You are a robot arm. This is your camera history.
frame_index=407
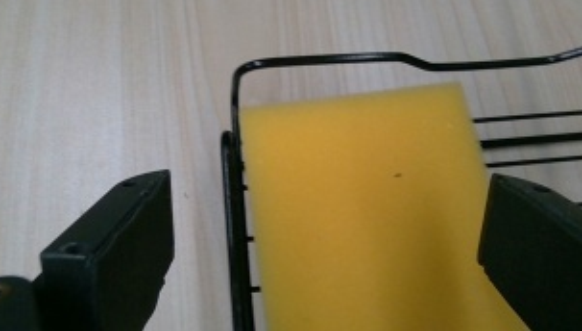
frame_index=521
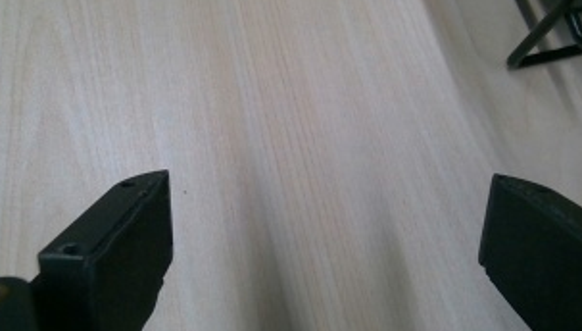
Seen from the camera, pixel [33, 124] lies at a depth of 152 millimetres.
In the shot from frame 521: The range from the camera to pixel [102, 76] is 157 millimetres.
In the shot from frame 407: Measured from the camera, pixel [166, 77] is 198 millimetres away.
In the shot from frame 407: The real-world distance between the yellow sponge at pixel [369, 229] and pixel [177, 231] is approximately 94 millimetres.
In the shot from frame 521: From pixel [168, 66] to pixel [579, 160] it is 152 millimetres.
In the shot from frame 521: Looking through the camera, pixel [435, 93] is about 153 millimetres away.
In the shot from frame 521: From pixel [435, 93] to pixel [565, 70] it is 50 millimetres.
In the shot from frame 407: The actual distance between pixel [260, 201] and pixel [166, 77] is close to 107 millimetres.
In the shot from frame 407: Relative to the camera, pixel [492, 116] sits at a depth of 202 millimetres.
